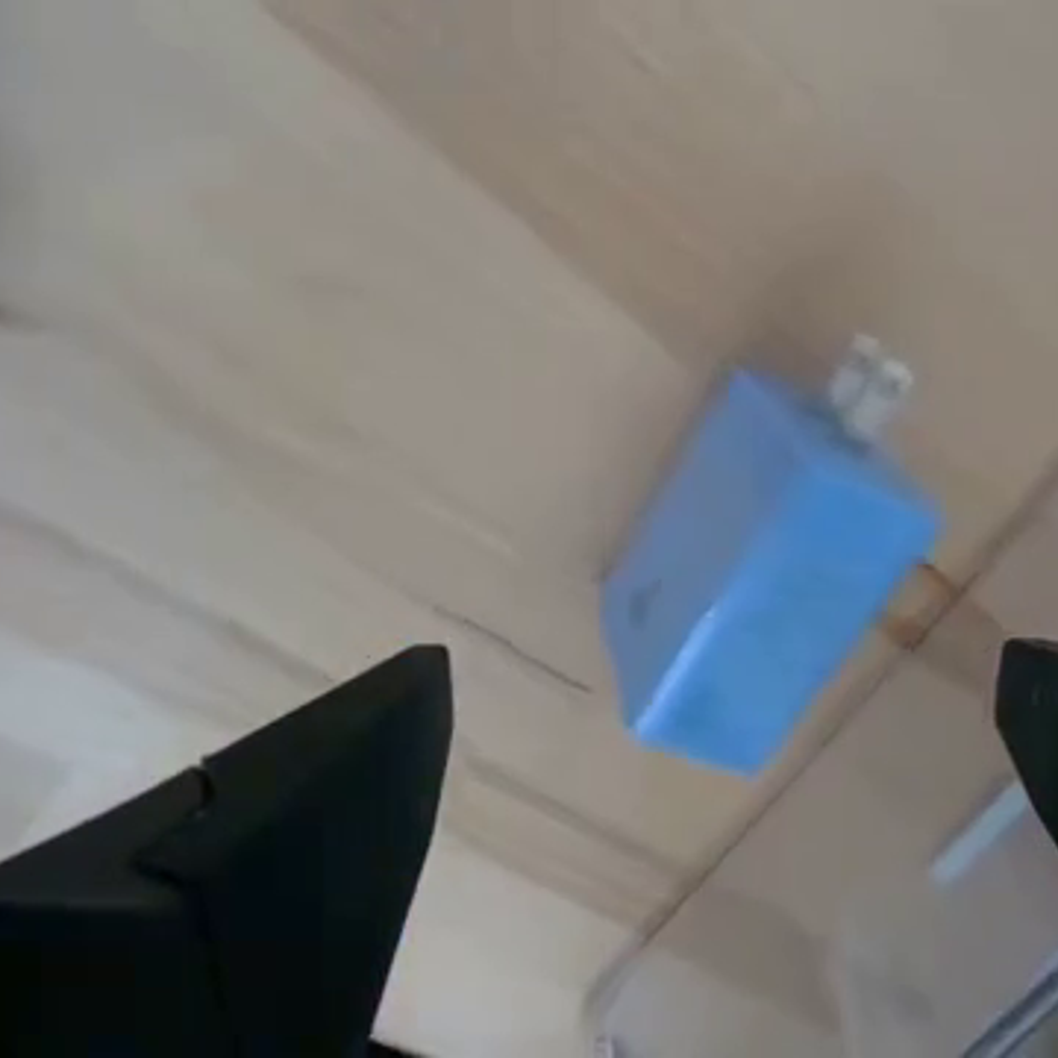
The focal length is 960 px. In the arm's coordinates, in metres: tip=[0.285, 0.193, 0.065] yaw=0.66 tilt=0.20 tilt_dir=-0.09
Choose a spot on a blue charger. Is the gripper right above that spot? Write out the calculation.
Blue charger: at (762, 601)
Going straight down, the gripper lands at: (645, 423)
Gap right in the picture ≈ 0.012 m
Gap up in the picture ≈ -0.013 m
Picture right, in the arm's axes = (cos(yaw), sin(yaw)) = (cos(0.66), sin(0.66)) = (0.790, 0.613)
Picture up, in the arm's axes = (-sin(yaw), cos(yaw)) = (-0.613, 0.790)
Move = gap right × picture right + gap up × picture up = 0.012 × (0.790, 0.613) + (-0.013) × (-0.613, 0.790) = (0.017, -0.003) m
Goal = tip + move = (0.285, 0.193) + (0.017, -0.003) = (0.302, 0.190) m
Length of the move = √(0.017² + (-0.003)²) = 0.017 m
Lined up (within 0.02 m)? 0.017 < 0.02, so yes
